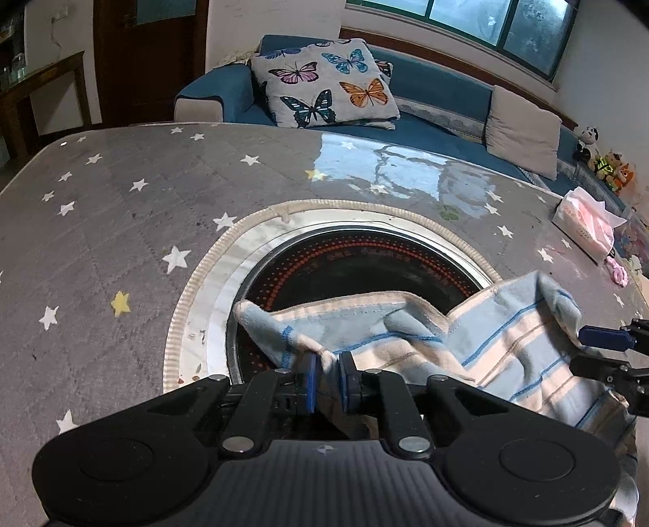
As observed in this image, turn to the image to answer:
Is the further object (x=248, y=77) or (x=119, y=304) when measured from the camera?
(x=248, y=77)

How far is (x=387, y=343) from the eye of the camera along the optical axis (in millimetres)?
183

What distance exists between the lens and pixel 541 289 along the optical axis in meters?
0.246

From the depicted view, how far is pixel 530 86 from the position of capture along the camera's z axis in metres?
1.732

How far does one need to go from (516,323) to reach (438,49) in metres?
2.314

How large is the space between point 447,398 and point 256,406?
55 millimetres

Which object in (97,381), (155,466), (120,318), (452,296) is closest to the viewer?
(155,466)

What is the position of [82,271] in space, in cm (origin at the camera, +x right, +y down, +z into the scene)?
(-21.7, -1.2, 20.3)

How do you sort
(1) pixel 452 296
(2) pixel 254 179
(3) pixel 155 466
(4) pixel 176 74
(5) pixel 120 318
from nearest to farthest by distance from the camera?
1. (3) pixel 155 466
2. (5) pixel 120 318
3. (1) pixel 452 296
4. (2) pixel 254 179
5. (4) pixel 176 74

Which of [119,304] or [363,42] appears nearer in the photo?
[119,304]

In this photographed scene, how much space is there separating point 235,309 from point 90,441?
147 millimetres

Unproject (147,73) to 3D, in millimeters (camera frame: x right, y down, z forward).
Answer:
(-1223, -1443, 1391)

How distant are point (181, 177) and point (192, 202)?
0.177 ft

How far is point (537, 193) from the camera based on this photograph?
1.515 feet

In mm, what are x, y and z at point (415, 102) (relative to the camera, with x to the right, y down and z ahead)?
(502, -1042, 1440)

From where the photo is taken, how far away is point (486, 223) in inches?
13.51

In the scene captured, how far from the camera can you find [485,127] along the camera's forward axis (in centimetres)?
149.9

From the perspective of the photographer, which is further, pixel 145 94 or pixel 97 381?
pixel 145 94

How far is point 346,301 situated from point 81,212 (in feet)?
0.992

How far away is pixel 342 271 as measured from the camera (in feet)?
0.833

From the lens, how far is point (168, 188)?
28.6 centimetres

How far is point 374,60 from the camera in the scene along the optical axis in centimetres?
125.0

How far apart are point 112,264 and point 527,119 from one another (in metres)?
2.061
